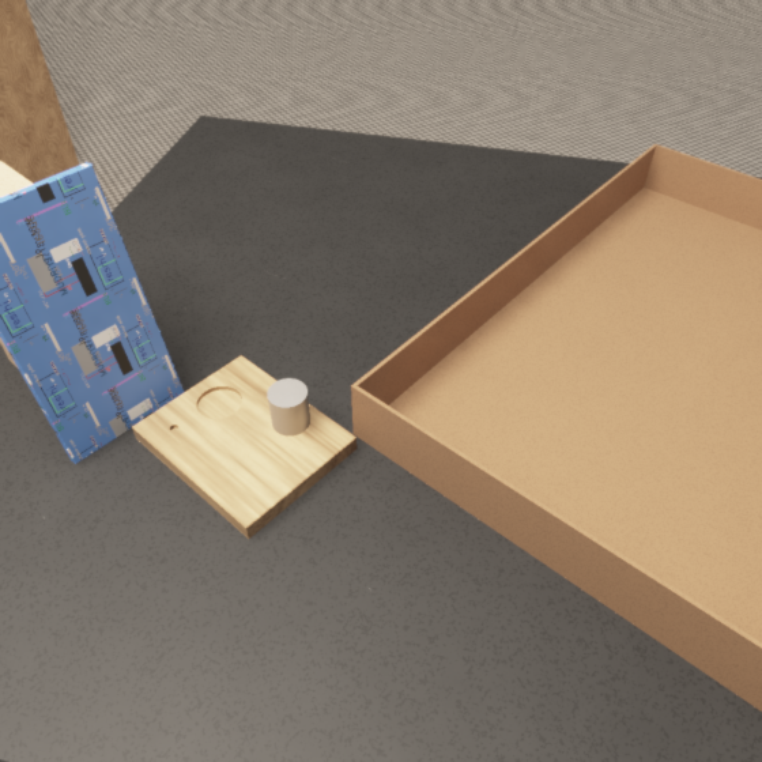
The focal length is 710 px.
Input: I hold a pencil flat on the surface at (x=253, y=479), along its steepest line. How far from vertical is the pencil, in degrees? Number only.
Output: 90
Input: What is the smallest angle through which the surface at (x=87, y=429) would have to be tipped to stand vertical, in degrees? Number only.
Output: 12
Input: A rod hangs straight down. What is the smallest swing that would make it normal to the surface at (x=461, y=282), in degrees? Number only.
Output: 0
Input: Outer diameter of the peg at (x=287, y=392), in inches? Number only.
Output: 1
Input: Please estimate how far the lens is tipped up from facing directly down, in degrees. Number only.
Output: 45
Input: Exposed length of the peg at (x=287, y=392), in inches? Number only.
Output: 1
